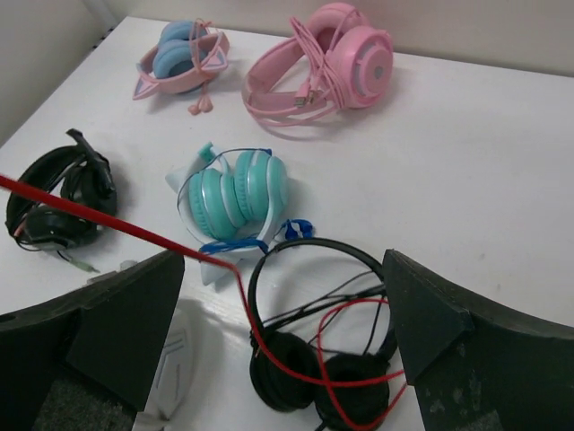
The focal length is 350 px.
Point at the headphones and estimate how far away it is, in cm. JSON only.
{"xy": [350, 53], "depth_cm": 44.2}
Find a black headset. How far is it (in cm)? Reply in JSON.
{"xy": [45, 228], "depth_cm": 44.1}
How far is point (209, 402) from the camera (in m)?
0.368
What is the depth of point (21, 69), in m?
0.691
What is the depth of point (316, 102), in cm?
45.9
